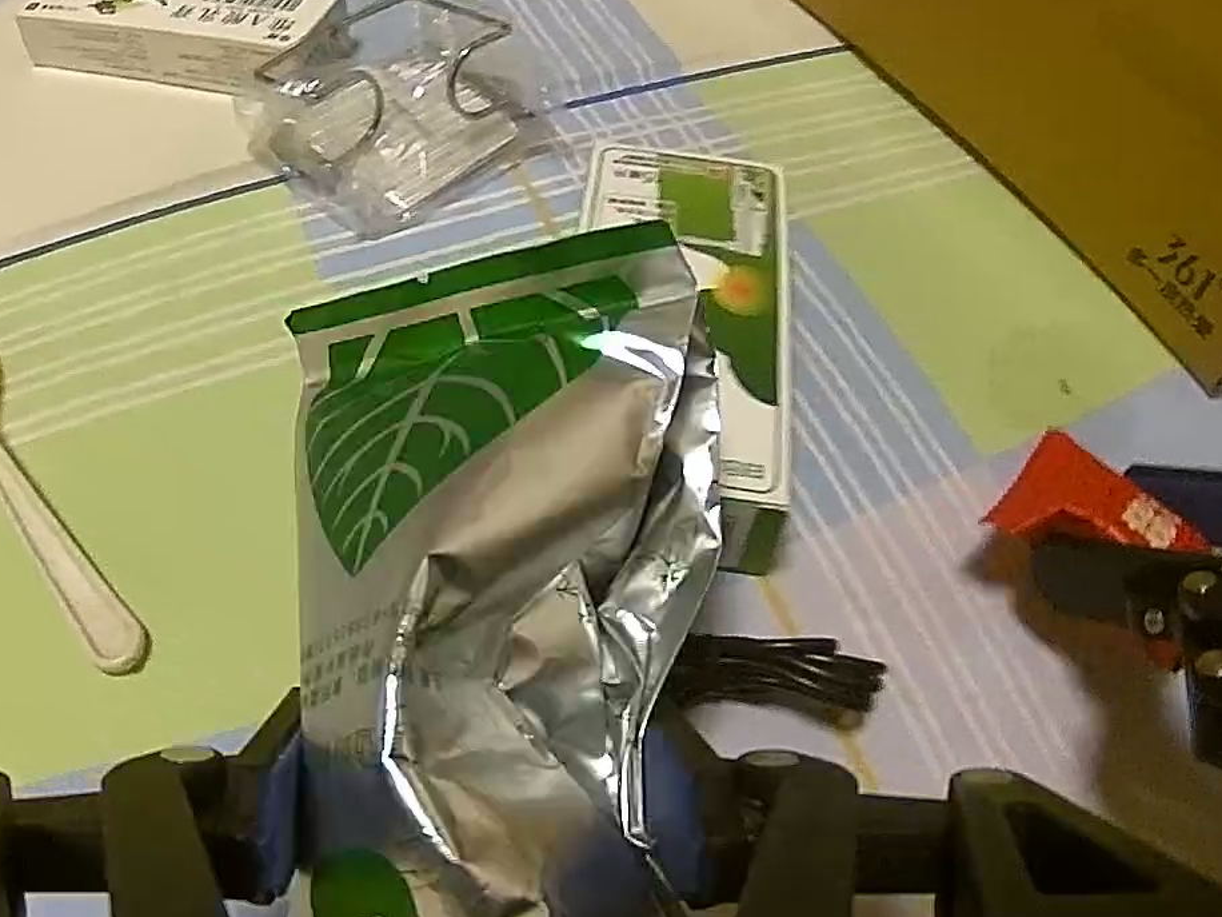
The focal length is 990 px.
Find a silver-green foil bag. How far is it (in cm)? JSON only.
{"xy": [510, 526], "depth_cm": 11.9}
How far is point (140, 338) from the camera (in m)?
0.24
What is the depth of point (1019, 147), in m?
0.26
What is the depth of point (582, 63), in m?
0.29
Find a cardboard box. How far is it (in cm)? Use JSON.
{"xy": [1170, 20], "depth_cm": 19.1}
